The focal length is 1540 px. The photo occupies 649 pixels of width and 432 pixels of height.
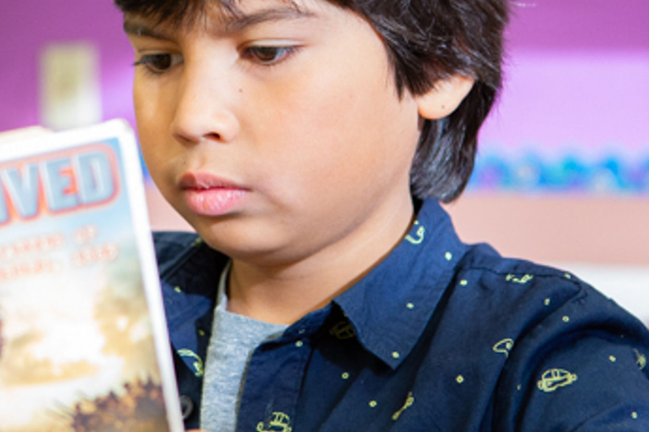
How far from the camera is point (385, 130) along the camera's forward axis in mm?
913

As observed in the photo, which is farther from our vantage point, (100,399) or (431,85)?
(431,85)

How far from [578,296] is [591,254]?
4.53ft

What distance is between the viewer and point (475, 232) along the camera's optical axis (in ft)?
7.30

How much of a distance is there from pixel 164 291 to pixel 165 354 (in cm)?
41

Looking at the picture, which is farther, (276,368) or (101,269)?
(276,368)

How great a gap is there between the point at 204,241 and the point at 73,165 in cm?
42

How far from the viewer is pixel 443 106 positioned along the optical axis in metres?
0.97

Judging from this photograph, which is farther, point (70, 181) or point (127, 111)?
point (127, 111)

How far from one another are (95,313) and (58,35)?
1961mm

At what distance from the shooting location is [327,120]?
0.87 meters

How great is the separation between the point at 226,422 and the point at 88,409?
1.13 ft

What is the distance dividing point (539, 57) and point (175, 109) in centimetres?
151

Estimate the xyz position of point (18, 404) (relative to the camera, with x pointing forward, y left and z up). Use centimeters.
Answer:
(59, 12, -7)

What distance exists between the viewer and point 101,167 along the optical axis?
60 cm

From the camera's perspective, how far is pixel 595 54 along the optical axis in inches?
89.9

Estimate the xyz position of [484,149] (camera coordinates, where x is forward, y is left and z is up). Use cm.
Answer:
(233, -24, 10)

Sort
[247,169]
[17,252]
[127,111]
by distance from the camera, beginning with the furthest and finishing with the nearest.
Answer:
[127,111], [247,169], [17,252]

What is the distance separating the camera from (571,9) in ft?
7.51

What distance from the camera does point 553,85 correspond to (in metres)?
2.30

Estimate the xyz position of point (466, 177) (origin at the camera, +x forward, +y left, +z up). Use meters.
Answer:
(1.09, -0.10, 0.03)

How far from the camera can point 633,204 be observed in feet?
7.23

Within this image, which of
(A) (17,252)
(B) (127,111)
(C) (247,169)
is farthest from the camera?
(B) (127,111)
